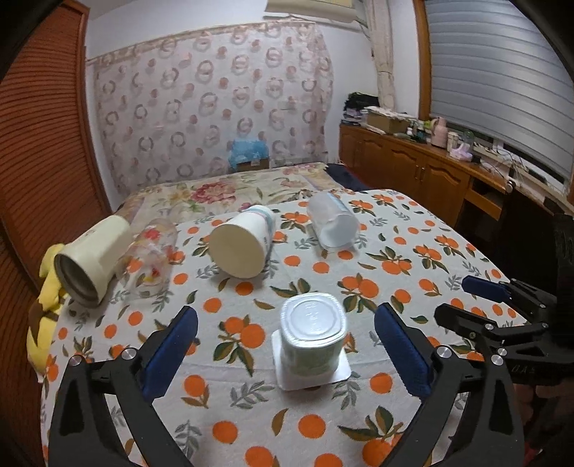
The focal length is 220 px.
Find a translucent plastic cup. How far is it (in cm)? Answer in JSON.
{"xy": [335, 226], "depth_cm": 28.4}
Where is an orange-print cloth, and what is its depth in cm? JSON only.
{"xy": [224, 407], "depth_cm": 13.7}
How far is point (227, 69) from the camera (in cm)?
147.2
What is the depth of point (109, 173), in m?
1.582
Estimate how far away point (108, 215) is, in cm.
100.8
